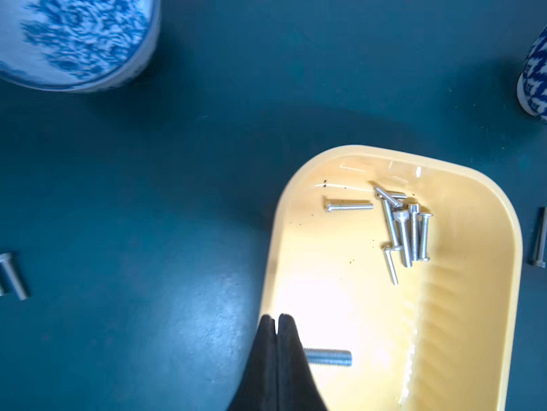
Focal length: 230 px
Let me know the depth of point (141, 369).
Maybe 18.8 centimeters.

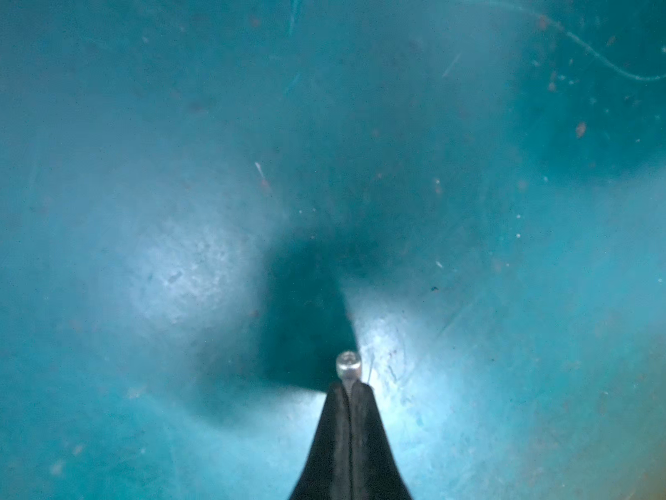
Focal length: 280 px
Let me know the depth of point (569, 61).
Maybe 7.7 centimeters.

